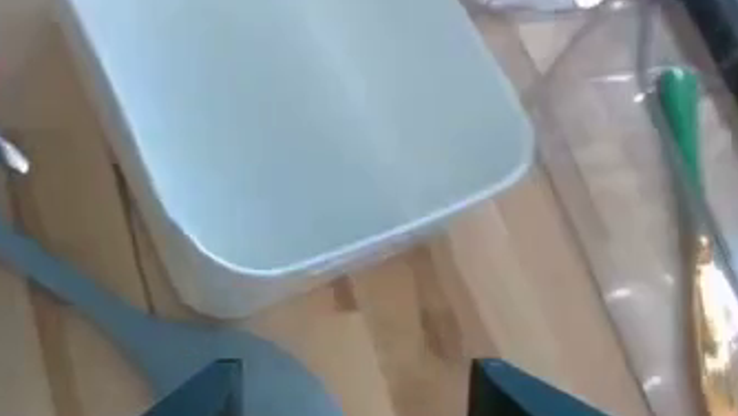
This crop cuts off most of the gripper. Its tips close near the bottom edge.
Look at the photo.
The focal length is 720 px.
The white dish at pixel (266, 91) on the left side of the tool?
Yep.
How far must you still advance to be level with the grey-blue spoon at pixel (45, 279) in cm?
Approximately 16.8 centimetres.
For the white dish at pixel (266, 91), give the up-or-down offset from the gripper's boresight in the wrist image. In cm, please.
Up by 1.6 centimetres.
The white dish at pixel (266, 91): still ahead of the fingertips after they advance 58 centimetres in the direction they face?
Nope.
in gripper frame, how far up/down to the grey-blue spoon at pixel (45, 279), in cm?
Down by 4.6 centimetres.
